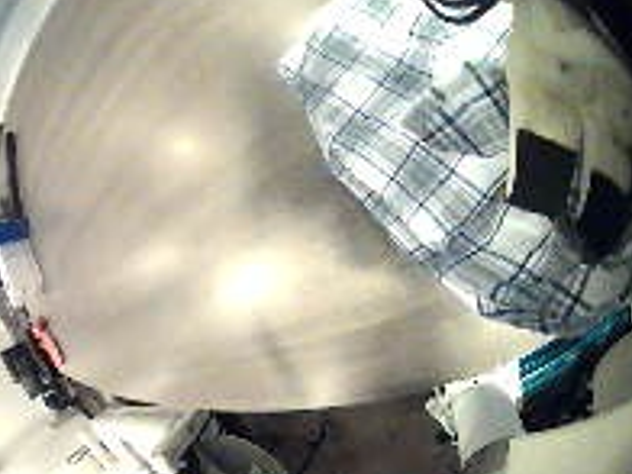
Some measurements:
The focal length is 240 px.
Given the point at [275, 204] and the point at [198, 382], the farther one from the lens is the point at [198, 382].
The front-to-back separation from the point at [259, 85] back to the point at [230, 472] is 60.7 cm.
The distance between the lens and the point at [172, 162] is 25.9 cm.
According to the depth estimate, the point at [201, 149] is 24.9 cm from the camera.
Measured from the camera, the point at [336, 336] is 24.8 cm away.
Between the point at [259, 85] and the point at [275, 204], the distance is 12.5 cm.
